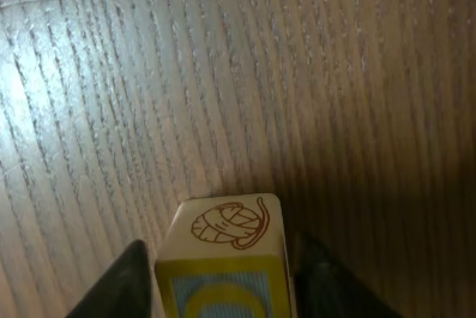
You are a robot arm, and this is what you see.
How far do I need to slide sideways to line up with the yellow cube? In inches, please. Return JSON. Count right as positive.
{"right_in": 0.1}

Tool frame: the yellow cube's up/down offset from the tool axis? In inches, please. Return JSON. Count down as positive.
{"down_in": -0.4}

